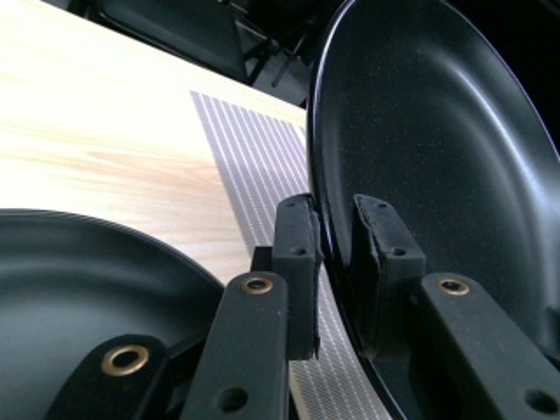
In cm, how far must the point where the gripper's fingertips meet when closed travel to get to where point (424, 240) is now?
8.6

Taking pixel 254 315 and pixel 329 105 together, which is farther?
pixel 329 105

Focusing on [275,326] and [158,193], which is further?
[158,193]

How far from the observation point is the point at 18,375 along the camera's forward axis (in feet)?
0.528

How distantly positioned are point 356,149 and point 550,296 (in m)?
0.140

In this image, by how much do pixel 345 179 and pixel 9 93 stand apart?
0.773ft

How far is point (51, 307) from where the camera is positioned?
0.176 m

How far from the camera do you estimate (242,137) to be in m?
0.401

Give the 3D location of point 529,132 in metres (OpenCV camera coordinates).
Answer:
(0.152, -0.048, 0.222)

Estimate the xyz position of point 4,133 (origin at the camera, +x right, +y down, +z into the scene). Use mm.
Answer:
(-165, -46, 236)

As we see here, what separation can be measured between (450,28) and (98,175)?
23.7cm

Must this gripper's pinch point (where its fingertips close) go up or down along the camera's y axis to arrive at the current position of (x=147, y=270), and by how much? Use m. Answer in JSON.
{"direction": "down", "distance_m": 0.024}

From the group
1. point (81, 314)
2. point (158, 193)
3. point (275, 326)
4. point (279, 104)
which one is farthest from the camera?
point (279, 104)

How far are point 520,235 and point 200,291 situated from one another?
184 mm

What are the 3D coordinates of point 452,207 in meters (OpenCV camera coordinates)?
(0.091, -0.001, 0.196)

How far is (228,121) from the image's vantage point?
1.326 feet

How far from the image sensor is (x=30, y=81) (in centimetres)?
27.3

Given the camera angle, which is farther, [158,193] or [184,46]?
[184,46]

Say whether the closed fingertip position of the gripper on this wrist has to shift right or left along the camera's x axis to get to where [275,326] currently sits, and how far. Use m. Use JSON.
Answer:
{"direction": "left", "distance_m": 0.017}

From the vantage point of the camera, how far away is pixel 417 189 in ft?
0.618

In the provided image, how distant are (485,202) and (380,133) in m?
0.078

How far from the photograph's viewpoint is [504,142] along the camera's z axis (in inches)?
8.70

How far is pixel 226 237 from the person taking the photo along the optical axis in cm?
29.8

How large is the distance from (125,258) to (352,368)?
19.4 centimetres

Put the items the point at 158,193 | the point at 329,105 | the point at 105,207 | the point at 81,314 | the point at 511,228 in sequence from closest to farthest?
1. the point at 329,105
2. the point at 81,314
3. the point at 511,228
4. the point at 105,207
5. the point at 158,193

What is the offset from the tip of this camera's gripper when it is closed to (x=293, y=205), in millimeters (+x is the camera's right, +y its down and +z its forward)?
(-12, -9, -10)

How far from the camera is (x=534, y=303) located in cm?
19.7
